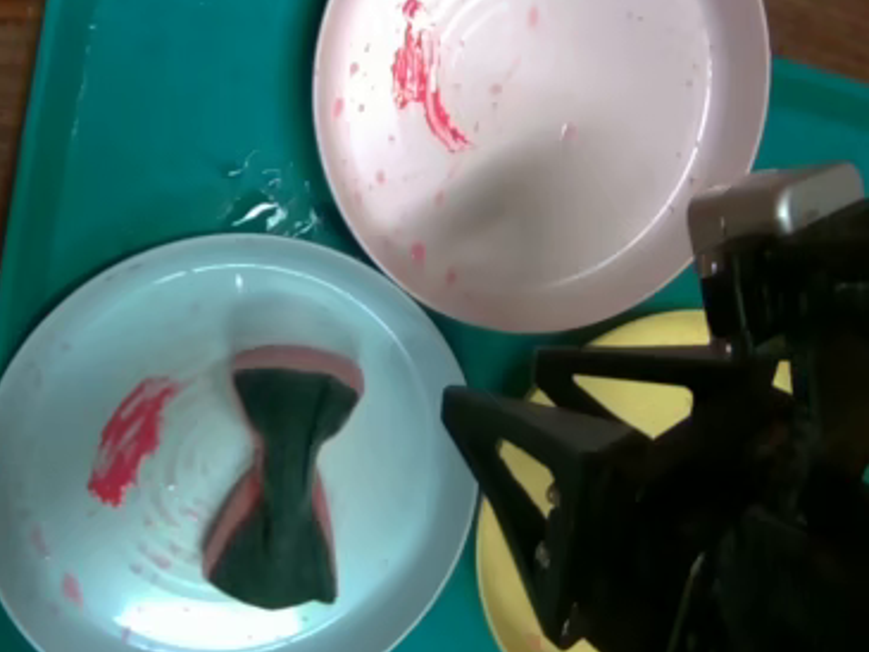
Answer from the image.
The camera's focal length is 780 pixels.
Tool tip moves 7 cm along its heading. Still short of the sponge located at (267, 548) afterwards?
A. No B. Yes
B.
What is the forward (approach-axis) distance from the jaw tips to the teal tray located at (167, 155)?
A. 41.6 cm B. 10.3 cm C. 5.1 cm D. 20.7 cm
D.
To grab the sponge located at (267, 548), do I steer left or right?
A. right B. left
B.
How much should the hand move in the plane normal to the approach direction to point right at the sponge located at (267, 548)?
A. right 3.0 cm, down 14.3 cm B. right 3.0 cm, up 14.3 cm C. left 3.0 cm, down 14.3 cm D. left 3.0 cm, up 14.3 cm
C.
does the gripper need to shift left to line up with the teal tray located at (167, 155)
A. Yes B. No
A.
